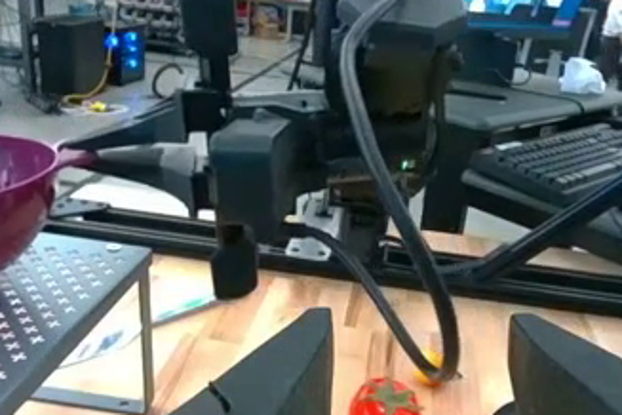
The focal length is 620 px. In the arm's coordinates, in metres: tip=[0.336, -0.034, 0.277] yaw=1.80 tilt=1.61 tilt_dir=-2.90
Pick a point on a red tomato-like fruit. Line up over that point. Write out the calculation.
Red tomato-like fruit: at (385, 410)
Spot straight below the gripper: below the image
Gap right in the image ≈ 0.031 m
Gap up in the image ≈ 0.280 m
Image right, in the arm's axes = (cos(yaw), sin(yaw)) = (cos(1.80), sin(1.80)) = (-0.227, 0.974)
Image up, in the arm's axes = (-sin(yaw), cos(yaw)) = (-0.974, -0.227)
Move = gap right × image right + gap up × image up = 0.031 × (-0.227, 0.974) + 0.280 × (-0.974, -0.227) = (-0.280, -0.033) m
Goal = tip + move = (0.336, -0.034) + (-0.280, -0.033) = (0.056, -0.067) m
Length of the move = √((-0.280)² + (-0.033)²) = 0.282 m
Already lined up (within 0.02 m)? 0.282 ≥ 0.02, so no
